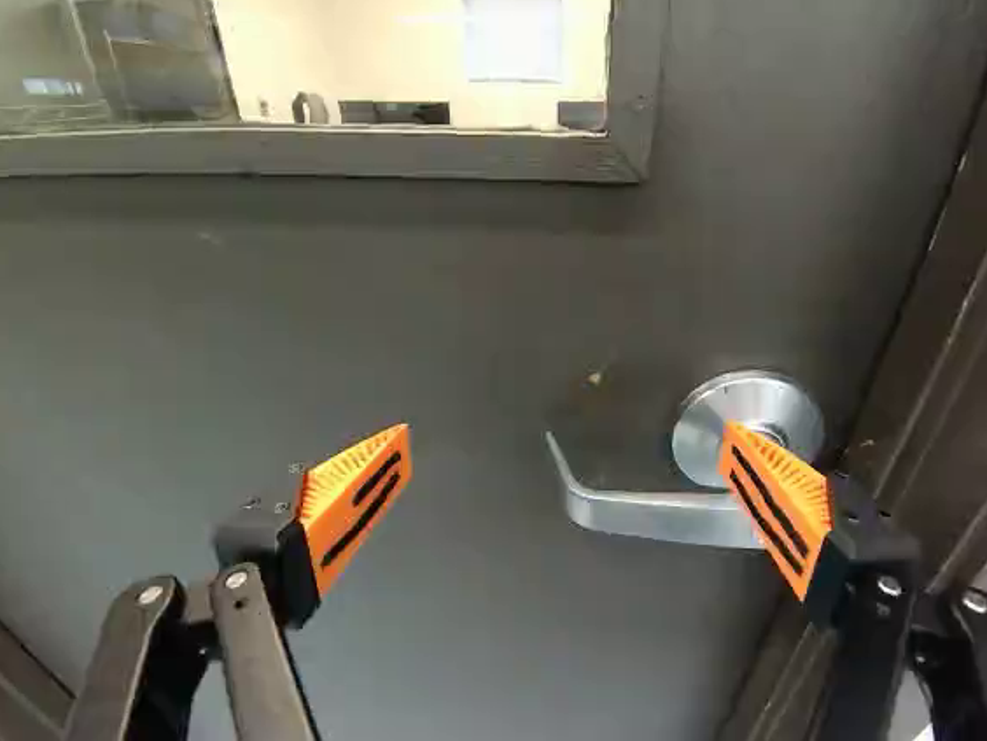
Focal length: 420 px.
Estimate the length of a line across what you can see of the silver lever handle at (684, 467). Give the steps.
True size ≈ 8.0 cm
Endpoints: (683, 541), (685, 399)
Size in pixels = √((685 − 683)² + (541 − 399)²) = 142 px
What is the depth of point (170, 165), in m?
0.218
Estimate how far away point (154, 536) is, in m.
0.378
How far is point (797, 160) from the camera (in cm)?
19.1
